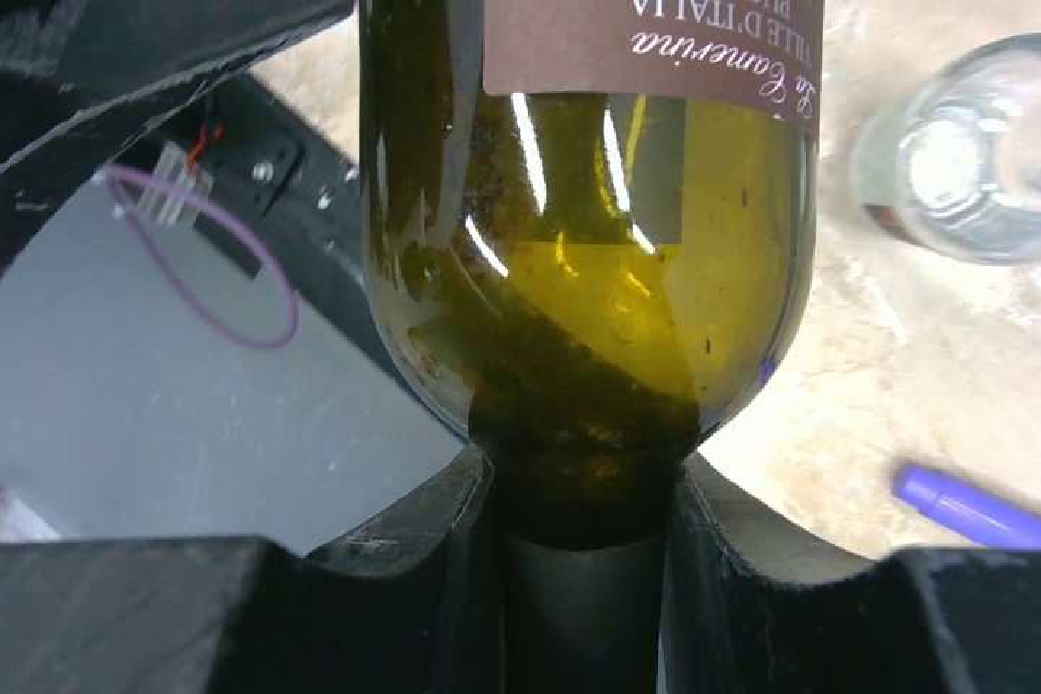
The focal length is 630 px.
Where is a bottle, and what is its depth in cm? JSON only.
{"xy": [590, 153], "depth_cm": 8.1}
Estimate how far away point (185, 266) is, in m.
0.511
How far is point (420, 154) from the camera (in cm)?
8.9
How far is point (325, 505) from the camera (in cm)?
53.6
